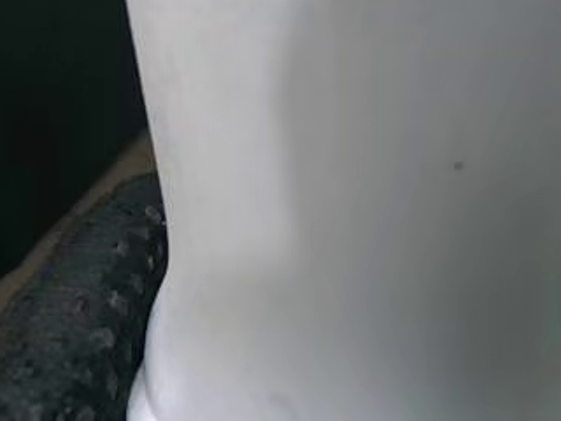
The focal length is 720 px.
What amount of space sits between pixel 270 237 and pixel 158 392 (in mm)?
19

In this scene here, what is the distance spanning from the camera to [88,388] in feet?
0.21

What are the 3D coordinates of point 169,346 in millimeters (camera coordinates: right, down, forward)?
(-10, 12, 66)

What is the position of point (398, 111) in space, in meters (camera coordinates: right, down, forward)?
(0.009, -0.008, 0.053)

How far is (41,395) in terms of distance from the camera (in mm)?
61

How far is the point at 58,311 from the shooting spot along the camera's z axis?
0.07m

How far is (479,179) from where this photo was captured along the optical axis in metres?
0.05

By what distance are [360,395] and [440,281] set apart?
0.037ft

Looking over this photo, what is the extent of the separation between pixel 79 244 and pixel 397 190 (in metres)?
0.03

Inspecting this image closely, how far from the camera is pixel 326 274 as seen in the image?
0.06 metres

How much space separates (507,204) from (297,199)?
16 mm

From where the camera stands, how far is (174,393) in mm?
65

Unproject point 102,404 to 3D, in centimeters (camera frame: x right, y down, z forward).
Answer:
(-1.5, 1.7, 6.5)

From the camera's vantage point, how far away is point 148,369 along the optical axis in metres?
0.07

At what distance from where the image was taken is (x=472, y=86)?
0.05 meters

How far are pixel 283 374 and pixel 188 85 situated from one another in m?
0.03

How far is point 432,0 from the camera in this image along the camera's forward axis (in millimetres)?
52
